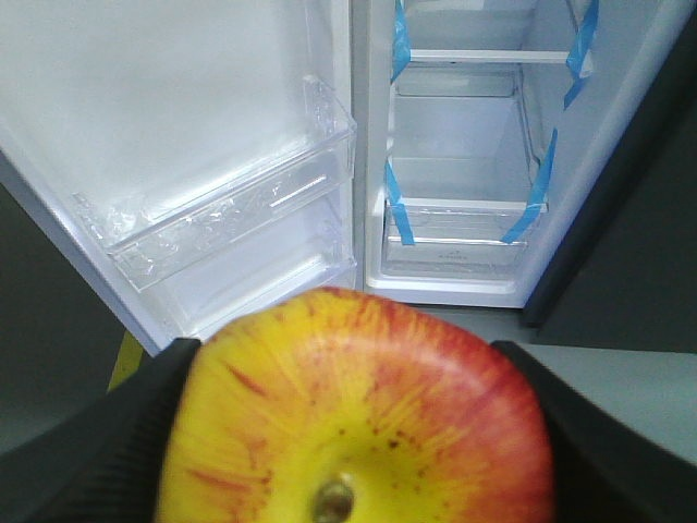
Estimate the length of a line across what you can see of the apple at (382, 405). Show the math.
Real size ≈ 6.0 cm
Edge pixels: (180, 405), (538, 405)
Size in pixels = 538 − 180 = 358 px
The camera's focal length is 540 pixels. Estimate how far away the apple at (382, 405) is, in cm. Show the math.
Depth = focal length × real size ÷ size in pixels = 540 × 6.0 ÷ 358 = 9.1 cm
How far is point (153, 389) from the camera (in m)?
0.090
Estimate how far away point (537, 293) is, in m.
1.148
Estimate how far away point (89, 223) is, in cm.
52.0
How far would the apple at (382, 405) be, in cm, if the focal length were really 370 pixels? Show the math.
Depth = focal length × real size ÷ size in pixels = 370 × 6.0 ÷ 358 = 6.2 cm
